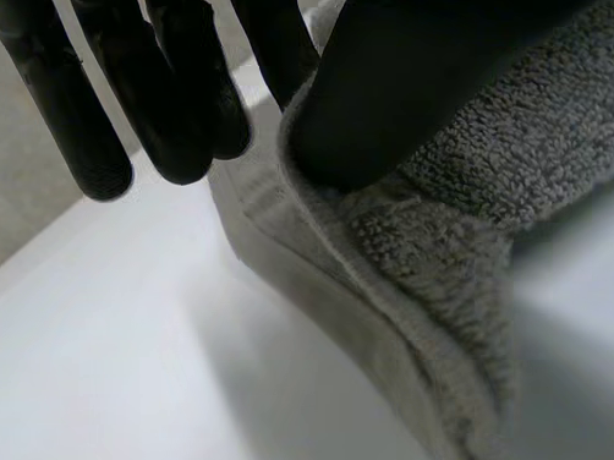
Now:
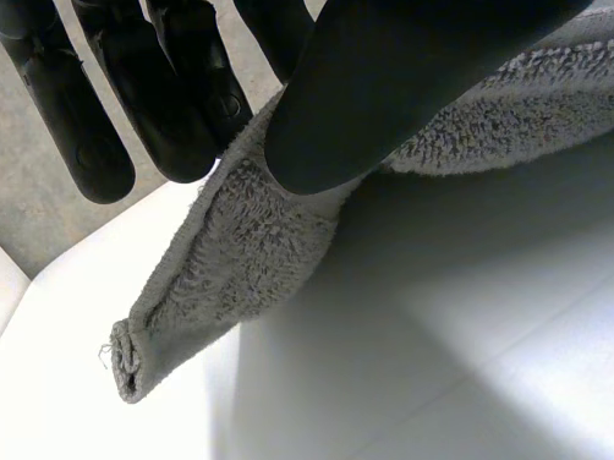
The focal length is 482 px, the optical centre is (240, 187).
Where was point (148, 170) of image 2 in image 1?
[65, 184]
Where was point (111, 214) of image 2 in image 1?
[33, 232]
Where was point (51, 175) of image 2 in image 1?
out of view
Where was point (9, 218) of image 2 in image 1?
out of view
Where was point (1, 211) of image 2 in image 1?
out of view
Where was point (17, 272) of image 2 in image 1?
out of view
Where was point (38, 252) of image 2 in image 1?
out of view
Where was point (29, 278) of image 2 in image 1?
out of view
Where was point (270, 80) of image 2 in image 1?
hidden
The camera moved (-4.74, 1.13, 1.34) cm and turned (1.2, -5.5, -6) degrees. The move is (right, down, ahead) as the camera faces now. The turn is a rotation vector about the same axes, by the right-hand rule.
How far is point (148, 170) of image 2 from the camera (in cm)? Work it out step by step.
Same point in image 1: (65, 184)
Lens distortion: small
Without the rotation = (65, 184) rotated by (-1.2, 5.5, 6) degrees = (116, 179)
Disparity in x = 116 - 148 = -32 px
Pixels from centre = 116 - 240 = -124 px
Depth = (focal length * move right - pixels from centre * move ahead) / disparity = (482 * (-4.74) - (-124) * 1.34) / (-32) = (-2284.68 - (-166.16)) / (-32) = -2118.52 / (-32) = 66.2 cm
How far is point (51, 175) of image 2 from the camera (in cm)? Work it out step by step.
Same point in image 1: out of view, so can't triangulate
Estimated depth ~ 63.7 cm
